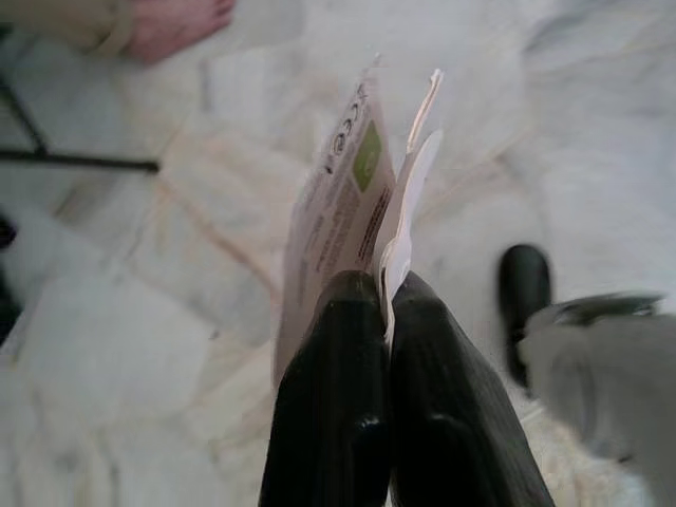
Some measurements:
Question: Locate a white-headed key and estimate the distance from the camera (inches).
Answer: not in frame

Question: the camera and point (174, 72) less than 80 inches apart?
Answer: yes

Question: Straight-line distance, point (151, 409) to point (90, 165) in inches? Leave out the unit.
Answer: 17.9

